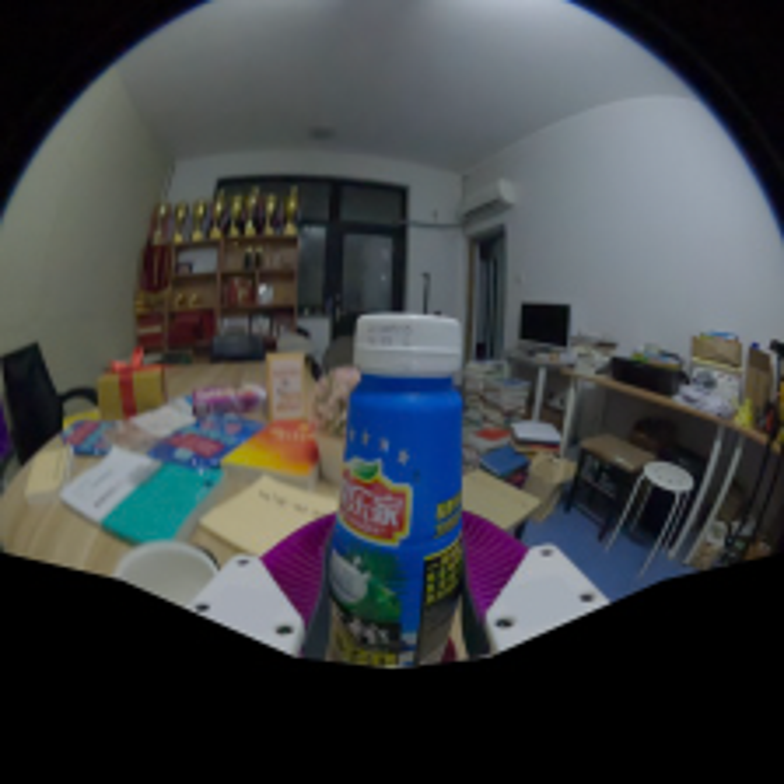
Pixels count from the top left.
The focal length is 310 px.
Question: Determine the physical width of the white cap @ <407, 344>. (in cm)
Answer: 1.8 cm.

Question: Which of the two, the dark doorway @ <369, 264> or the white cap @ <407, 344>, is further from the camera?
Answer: The dark doorway.

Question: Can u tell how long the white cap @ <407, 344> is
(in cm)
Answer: 3.2 cm.

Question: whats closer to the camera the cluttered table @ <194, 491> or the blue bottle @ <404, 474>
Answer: The blue bottle.

